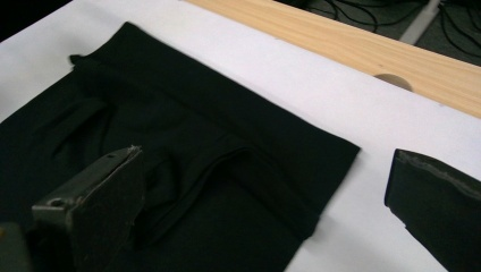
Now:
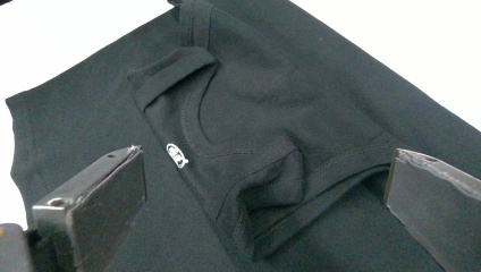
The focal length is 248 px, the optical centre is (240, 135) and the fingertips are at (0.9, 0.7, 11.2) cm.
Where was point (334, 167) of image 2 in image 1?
[194, 166]
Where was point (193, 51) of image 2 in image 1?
[88, 101]
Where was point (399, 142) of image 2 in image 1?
[238, 138]
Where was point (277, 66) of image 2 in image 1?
[154, 100]
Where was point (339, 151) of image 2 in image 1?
[198, 153]
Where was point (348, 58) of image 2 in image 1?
[210, 82]
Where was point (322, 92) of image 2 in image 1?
[187, 113]
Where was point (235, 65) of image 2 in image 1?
[126, 105]
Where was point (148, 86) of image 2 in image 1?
[52, 137]
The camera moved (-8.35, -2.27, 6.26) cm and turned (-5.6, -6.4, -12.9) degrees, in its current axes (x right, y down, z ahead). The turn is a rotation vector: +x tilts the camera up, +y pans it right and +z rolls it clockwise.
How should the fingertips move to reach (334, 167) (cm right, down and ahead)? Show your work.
Same point in image 1: (194, 166)
Lens distortion: small
Without the rotation = (194, 166) rotated by (5.6, 6.4, 12.9) degrees = (219, 134)
Shift in x = 219 - 334 = -115 px
Pixels from centre = 219 - 240 = -21 px
Depth = (focal length × move right - pixels from centre × move ahead) / shift = (248 × (-8.35) - (-21) × 6.26) / (-115) = (-2070.8 - (-131.46)) / (-115) = -1939.34 / (-115) = 16.9 cm
Right of the camera = (x - centre x) × depth / focal length = (334 - 240) × 16.9 / 248 = 6.4 cm
Down from the camera = (y - centre y) × depth / focal length = (167 - 135) × 16.9 / 248 = 2.2 cm
Offset = (right, down, depth) - fingertips = (6.4, 2.2, 16.9) - (0.9, 0.7, 11.2) = (5.5, 1.5, 5.7) cm
Between the fingers? no
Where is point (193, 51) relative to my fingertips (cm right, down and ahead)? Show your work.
Same point in image 1: (88, 101)
Lens distortion: small
Without the rotation = (88, 101) rotated by (5.6, 6.4, 12.9) degrees = (134, 50)
Shift in x = 134 - 193 = -59 px
Pixels from centre = 134 - 240 = -106 px
Depth = (focal length × move right - pixels from centre × move ahead) / shift = (248 × (-8.35) - (-106) × 6.26) / (-59) = (-2070.8 - (-663.56)) / (-59) = -1407.24 / (-59) = 23.9 cm
Right of the camera = (x - centre x) × depth / focal length = (193 - 240) × 23.9 / 248 = -4.5 cm
Down from the camera = (y - centre y) × depth / focal length = (51 - 135) × 23.9 / 248 = -8.1 cm
Offset = (right, down, depth) - fingertips = (-4.5, -8.1, 23.9) - (0.9, 0.7, 11.2) = (-5.4, -8.8, 12.7) cm
Between the fingers? no
